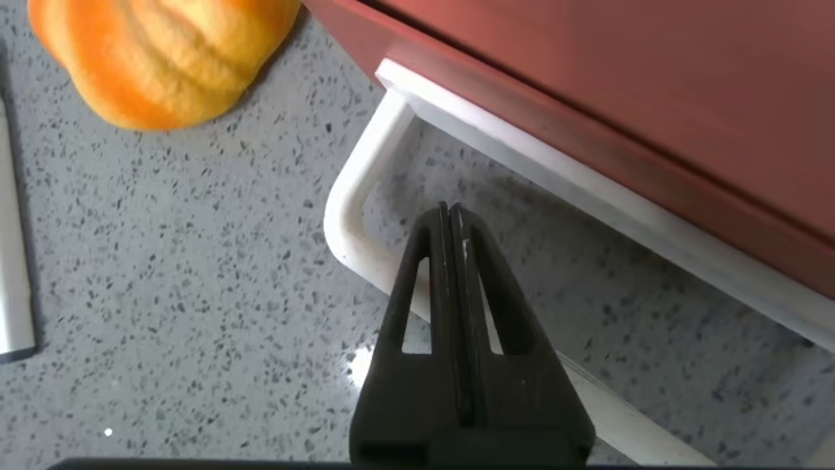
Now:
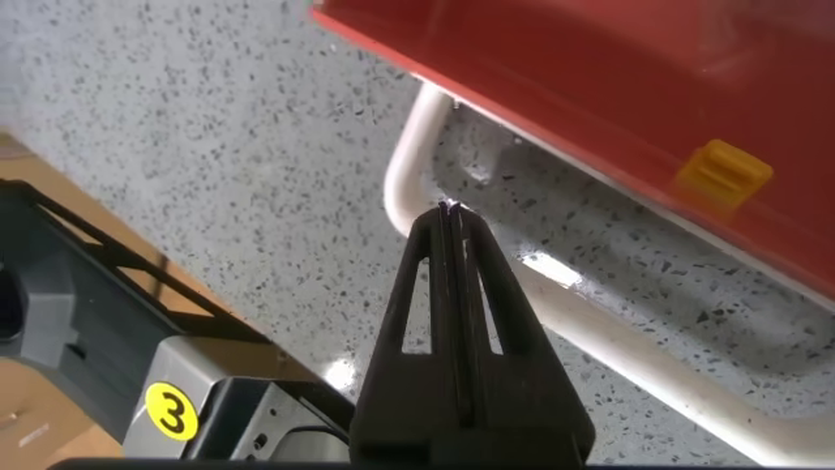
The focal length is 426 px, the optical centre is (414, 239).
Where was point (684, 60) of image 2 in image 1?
out of view
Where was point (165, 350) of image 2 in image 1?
out of view
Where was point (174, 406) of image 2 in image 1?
out of view
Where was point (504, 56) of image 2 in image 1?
out of view
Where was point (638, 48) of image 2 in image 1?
out of view
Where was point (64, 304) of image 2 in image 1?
out of view
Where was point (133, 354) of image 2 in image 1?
out of view
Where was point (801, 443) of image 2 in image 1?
out of view
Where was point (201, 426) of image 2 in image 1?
out of view
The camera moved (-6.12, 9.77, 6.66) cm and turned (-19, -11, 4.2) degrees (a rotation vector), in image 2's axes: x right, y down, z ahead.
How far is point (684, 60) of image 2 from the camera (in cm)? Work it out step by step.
In image 1: out of view, so can't triangulate
Estimated depth ≈ 11.9 cm
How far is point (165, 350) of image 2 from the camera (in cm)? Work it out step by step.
In image 1: out of view, so can't triangulate
Estimated depth ≈ 30.1 cm
